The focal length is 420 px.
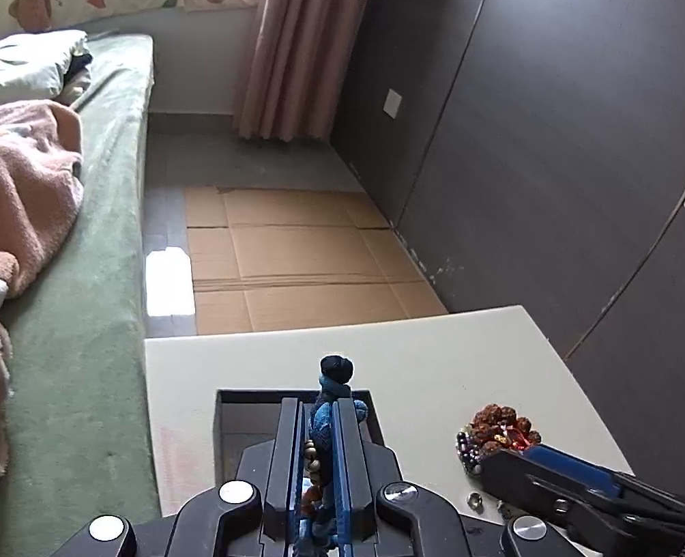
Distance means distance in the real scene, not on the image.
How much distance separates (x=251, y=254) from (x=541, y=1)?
100.2cm

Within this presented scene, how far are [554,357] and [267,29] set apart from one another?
1.380 meters

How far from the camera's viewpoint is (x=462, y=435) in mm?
322

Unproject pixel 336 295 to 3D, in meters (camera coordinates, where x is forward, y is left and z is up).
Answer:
(1.083, 0.017, -0.043)

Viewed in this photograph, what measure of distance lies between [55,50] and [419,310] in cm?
106.9

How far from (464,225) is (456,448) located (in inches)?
33.33

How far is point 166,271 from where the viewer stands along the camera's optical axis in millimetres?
991

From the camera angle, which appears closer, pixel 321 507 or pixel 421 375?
pixel 321 507

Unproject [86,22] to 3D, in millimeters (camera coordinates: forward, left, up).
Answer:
(1106, 905, 957)

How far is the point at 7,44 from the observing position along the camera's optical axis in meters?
0.560

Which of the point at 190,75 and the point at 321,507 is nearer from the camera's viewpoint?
the point at 321,507

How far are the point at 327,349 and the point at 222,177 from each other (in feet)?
3.873

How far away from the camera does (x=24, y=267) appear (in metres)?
0.304

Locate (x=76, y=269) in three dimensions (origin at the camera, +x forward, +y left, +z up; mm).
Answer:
(349, 258, 11)

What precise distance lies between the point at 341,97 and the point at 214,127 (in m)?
0.556

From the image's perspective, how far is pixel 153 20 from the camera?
48.14 inches

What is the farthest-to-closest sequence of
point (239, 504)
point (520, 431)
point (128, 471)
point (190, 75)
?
point (190, 75) → point (520, 431) → point (128, 471) → point (239, 504)

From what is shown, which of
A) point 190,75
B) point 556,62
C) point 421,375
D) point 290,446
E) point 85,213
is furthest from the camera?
point 190,75

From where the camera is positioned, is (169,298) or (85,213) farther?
(169,298)

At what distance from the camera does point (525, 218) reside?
0.889 metres

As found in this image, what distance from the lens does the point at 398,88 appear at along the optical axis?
4.334 ft

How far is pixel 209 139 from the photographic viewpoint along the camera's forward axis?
5.244 ft

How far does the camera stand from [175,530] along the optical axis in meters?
0.061
